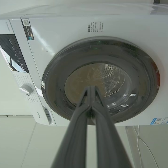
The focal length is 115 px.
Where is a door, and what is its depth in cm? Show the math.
Location: (146, 77)
Edge pixels: (43, 75), (159, 82)
Apparent size = √((159 − 43)² + (82 − 75)²) = 116 px
True size ≈ 44.6 cm
Distance = focal length × true size ÷ apparent size = 115 × 44.6 ÷ 116 = 44.2 cm
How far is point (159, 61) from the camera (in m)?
0.442
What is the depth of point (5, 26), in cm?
36.4
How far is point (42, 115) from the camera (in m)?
0.658
